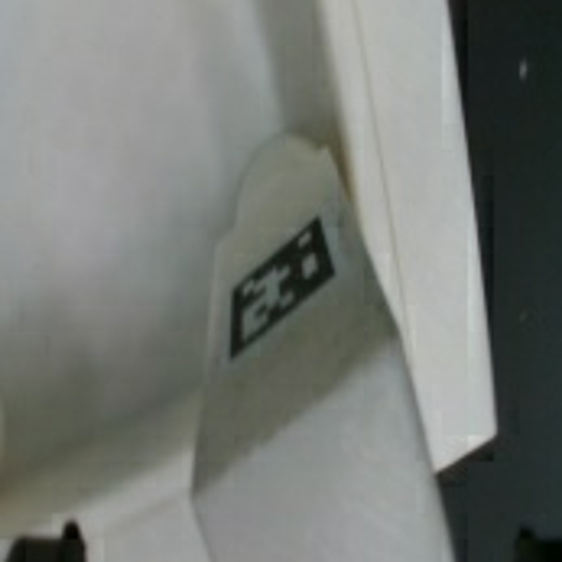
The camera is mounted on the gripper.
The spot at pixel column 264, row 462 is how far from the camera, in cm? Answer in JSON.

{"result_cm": 6.9}

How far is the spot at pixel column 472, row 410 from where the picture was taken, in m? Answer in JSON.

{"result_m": 0.144}

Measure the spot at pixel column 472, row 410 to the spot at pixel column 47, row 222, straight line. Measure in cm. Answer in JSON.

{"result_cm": 12.6}

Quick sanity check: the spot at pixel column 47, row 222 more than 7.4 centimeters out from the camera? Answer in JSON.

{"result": true}

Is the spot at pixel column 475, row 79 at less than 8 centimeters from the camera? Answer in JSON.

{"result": false}

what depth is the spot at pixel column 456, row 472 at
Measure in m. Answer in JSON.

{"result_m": 0.178}

